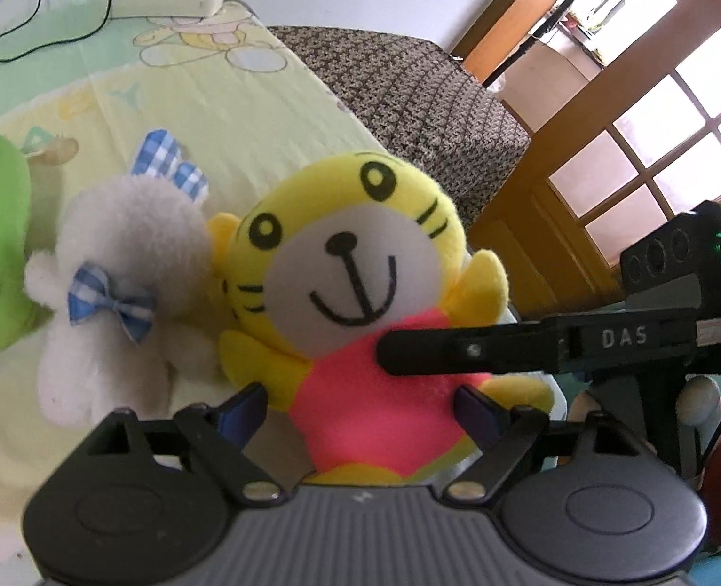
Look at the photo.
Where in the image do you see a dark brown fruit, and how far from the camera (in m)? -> I can't spot any dark brown fruit.
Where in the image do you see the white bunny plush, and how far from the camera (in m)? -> (119, 293), 0.12 metres
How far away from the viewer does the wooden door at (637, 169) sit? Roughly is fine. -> 0.91 metres
